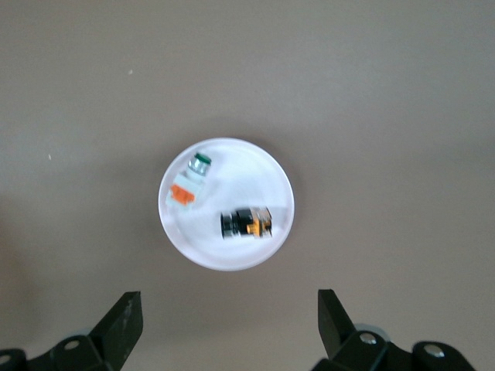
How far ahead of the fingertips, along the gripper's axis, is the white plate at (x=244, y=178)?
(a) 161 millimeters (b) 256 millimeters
(b)
